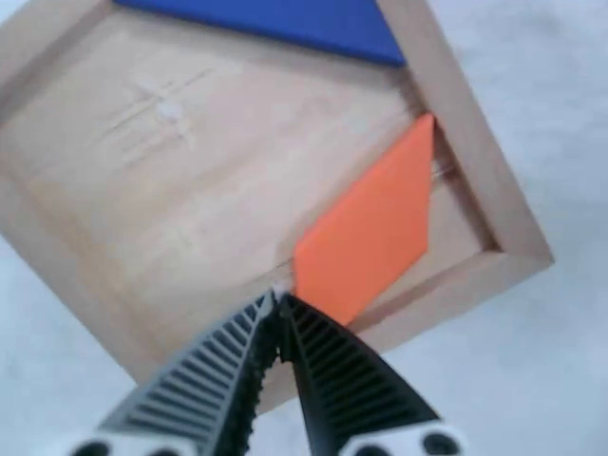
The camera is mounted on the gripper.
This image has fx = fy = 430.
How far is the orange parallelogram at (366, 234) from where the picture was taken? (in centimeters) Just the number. 11.4
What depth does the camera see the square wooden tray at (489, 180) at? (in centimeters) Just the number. 11.1
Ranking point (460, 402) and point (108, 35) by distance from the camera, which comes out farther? point (460, 402)
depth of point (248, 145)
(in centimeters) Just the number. 11.1
